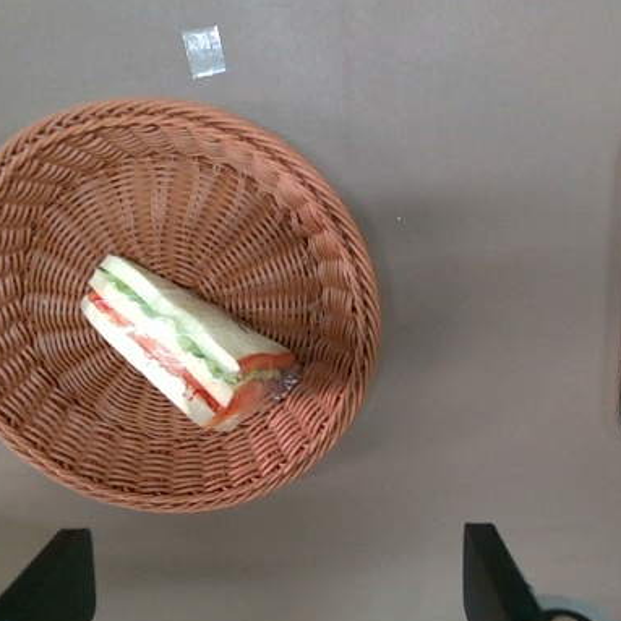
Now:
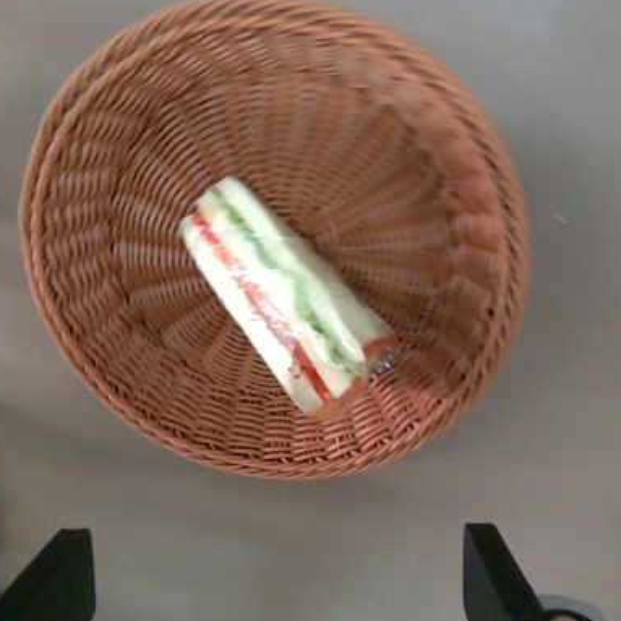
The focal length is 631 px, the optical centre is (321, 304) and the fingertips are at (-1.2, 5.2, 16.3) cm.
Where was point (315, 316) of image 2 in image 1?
[195, 346]
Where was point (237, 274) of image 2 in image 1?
[130, 331]
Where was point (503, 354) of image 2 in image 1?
[375, 341]
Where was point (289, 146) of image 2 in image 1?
[154, 217]
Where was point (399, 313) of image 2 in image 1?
[289, 333]
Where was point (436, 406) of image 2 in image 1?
[337, 402]
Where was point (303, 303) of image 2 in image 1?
[184, 338]
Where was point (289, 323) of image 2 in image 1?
[176, 357]
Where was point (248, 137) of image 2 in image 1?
[119, 218]
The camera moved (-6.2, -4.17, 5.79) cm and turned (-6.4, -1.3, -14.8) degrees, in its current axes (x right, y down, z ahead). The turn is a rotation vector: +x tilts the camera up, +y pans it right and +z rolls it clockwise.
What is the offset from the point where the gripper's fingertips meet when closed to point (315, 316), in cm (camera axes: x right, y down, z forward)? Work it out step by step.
Match in image 1: (195, 346)
Lens distortion: small
Corrected for the turn = (195, 346) rotated by (6.4, 1.3, 14.8) degrees = (212, 245)
Parallax in x = 212 - 315 = -103 px
Pixels from centre = 212 - 321 = -109 px
Depth = (focal length * move right - pixels from centre * move ahead) / parallax = (631 * (-6.2) - (-109) * 5.79) / (-103) = (-3912.2 - (-631.11)) / (-103) = -3281.09 / (-103) = 31.9 cm
Right of the camera = (x - centre x) * depth / focal length = (315 - 321) * 31.9 / 631 = -0.3 cm
Down from the camera = (y - centre y) * depth / focal length = (316 - 304) * 31.9 / 631 = 0.6 cm
From the fingertips = (right, down, depth) - fingertips = (-0.3, 0.6, 31.9) - (-1.2, 5.2, 16.3) = (0.9, -4.6, 15.6) cm
Would closing now pinch that exact spot? no
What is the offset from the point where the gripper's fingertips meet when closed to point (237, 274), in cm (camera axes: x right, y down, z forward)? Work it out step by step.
Match in image 1: (130, 331)
Lens distortion: small
Corrected for the turn = (130, 331) rotated by (6.4, 1.3, 14.8) degrees = (153, 213)
Parallax in x = 153 - 237 = -84 px
Pixels from centre = 153 - 321 = -168 px
Depth = (focal length * move right - pixels from centre * move ahead) / parallax = (631 * (-6.2) - (-168) * 5.79) / (-84) = (-3912.2 - (-972.72)) / (-84) = -2939.48 / (-84) = 35.0 cm
Right of the camera = (x - centre x) * depth / focal length = (237 - 321) * 35.0 / 631 = -4.7 cm
Down from the camera = (y - centre y) * depth / focal length = (274 - 304) * 35.0 / 631 = -1.7 cm
From the fingertips = (right, down, depth) - fingertips = (-4.7, -1.7, 35.0) - (-1.2, 5.2, 16.3) = (-3.5, -6.9, 18.7) cm
Would closing now pinch that exact spot? no
